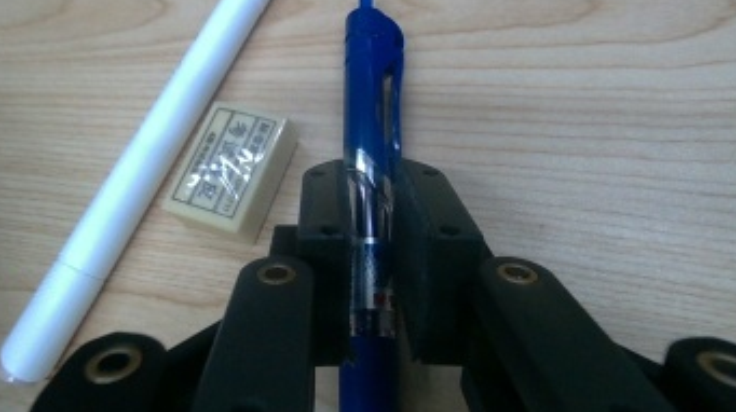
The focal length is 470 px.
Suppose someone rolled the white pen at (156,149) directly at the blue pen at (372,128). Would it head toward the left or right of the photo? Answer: right
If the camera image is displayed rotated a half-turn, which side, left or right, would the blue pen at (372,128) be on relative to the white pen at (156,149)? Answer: left
